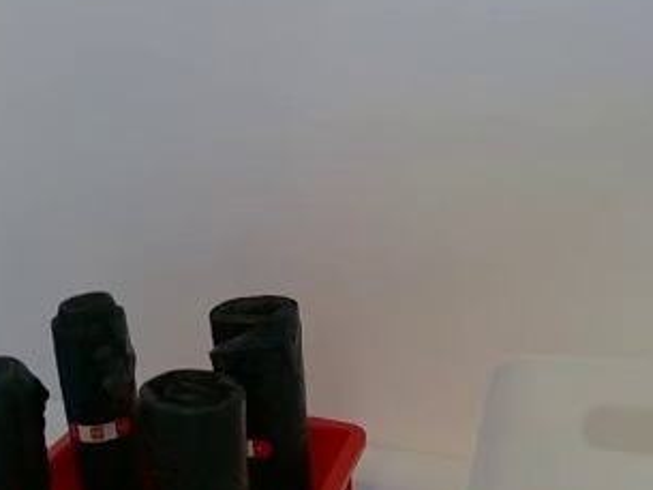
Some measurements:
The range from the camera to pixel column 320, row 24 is 53.7 cm.
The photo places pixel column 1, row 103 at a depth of 62.2 cm.
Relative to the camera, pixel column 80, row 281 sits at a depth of 65.1 cm.
